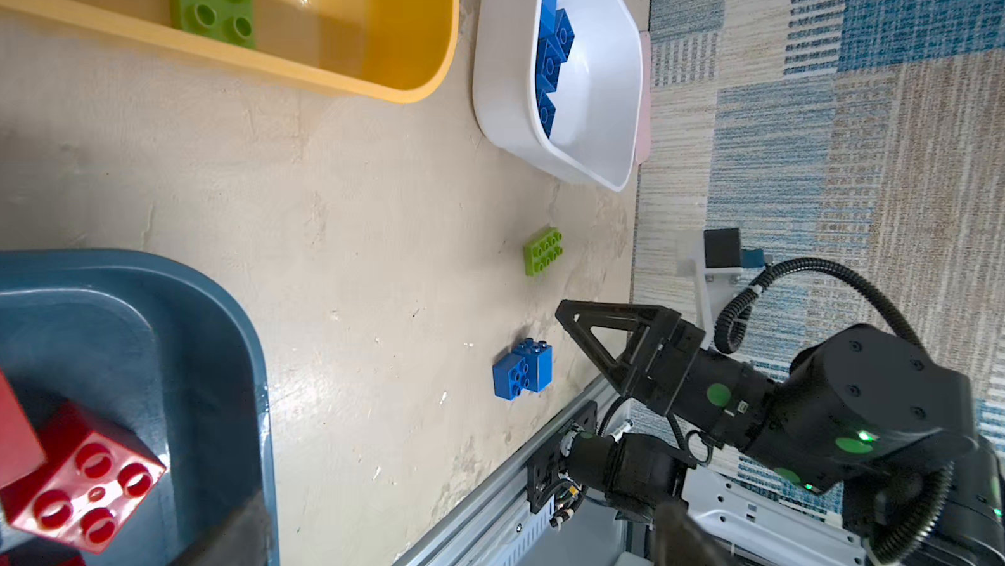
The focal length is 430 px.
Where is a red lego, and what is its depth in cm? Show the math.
Pixel: (76, 499)
Edges: (46, 460), (125, 520)
Size in pixels = sqrt((125 - 46)**2 + (520 - 460)**2) = 99 px
True size ~ 3.3 cm
Depth = focal length * true size / size in pixels = 430 * 3.3 / 99 = 14.3 cm
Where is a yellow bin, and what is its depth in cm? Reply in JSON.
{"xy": [355, 39], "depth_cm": 25.0}
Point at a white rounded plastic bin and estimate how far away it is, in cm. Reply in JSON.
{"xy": [583, 108], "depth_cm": 48.5}
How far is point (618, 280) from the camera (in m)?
0.677
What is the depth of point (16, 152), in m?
0.151
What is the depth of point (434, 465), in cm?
35.4
